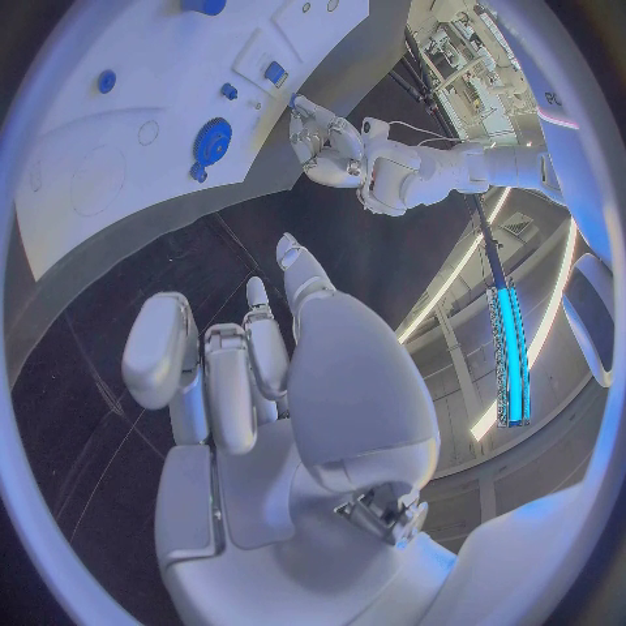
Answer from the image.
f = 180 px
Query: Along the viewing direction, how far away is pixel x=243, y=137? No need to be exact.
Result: 24 centimeters
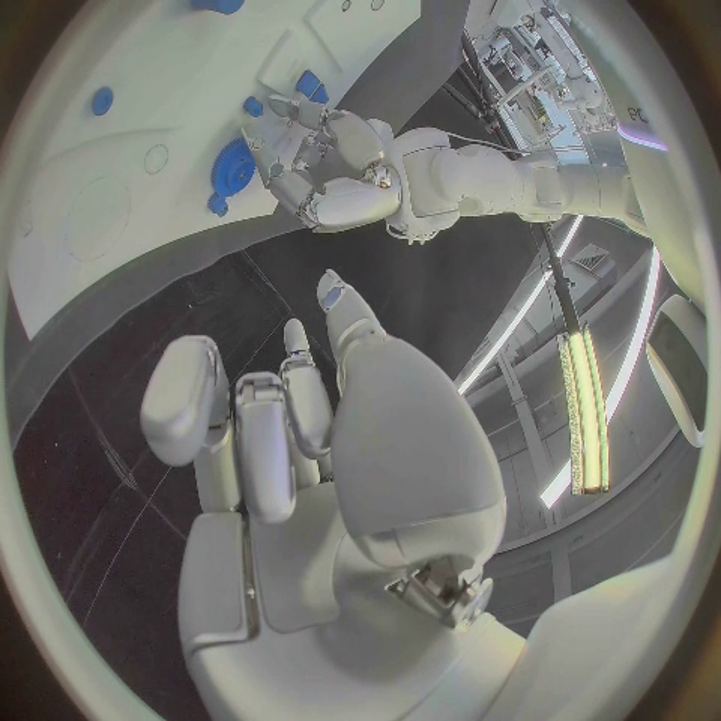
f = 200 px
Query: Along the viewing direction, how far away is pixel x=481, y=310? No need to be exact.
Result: 99 centimeters
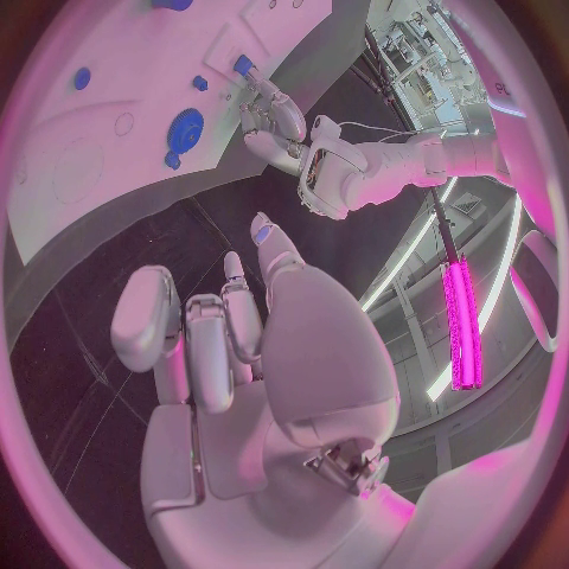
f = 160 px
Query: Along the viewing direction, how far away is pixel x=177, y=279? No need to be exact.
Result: 69 centimeters
